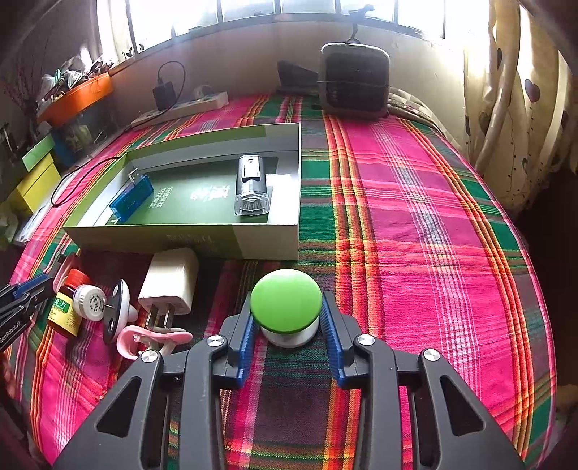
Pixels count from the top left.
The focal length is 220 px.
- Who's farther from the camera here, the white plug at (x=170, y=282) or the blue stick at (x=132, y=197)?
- It's the blue stick.
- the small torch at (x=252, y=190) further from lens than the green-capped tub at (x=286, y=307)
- yes
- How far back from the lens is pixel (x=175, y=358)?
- Approximately 7.0 centimeters.
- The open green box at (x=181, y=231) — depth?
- It's 13.2 centimeters away.
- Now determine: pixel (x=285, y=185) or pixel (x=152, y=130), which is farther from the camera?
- That's pixel (x=152, y=130).
